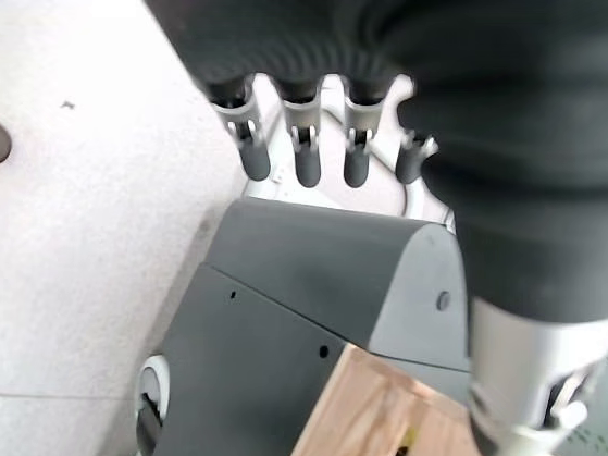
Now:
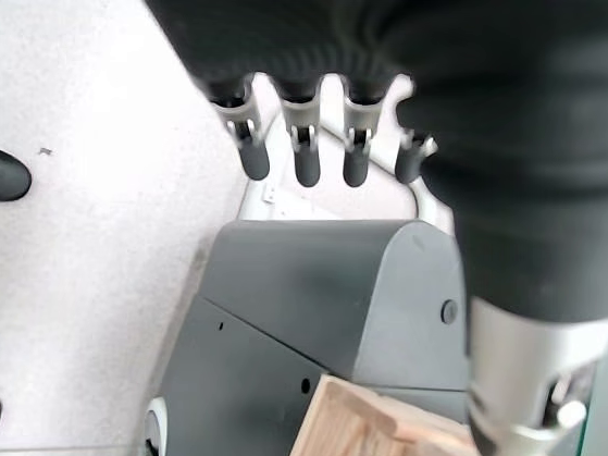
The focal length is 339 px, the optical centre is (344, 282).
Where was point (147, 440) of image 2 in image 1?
[143, 394]
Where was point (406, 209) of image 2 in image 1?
[397, 202]
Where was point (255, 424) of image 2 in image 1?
[269, 383]
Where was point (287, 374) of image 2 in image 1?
[304, 342]
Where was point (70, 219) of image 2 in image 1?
[85, 175]
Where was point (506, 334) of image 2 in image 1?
on the gripper
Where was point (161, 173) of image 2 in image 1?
[176, 141]
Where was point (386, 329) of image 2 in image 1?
[398, 311]
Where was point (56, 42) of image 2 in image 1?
out of view
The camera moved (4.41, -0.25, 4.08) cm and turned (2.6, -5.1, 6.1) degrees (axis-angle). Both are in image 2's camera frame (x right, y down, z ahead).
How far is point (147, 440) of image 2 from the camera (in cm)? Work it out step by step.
Same point in image 1: (143, 394)
Lens distortion: small
With the camera's turn undone = (143, 394) rotated by (-2.6, 5.1, -6.1) degrees = (192, 424)
Disparity in x = 192 - 147 = 45 px
Pixels from centre = 192 - 344 = -152 px
Depth = (focal length · move right - pixels from centre · move ahead) / disparity = (339 · 4.41 - (-152) · 4.08) / 45 = (1494.99 - (-620.16)) / 45 = 2115.15 / 45 = 47.0 cm
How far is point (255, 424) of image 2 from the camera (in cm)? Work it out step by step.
Same point in image 1: (269, 383)
Lens distortion: small
With the camera's turn undone = (269, 383) rotated by (-2.6, 5.1, -6.1) degrees = (311, 404)
Disparity in x = 311 - 255 = 56 px
Pixels from centre = 311 - 344 = -33 px
Depth = (focal length · move right - pixels from centre · move ahead) / disparity = (339 · 4.41 - (-33) · 4.08) / 56 = (1494.99 - (-134.64)) / 56 = 1629.63 / 56 = 29.1 cm
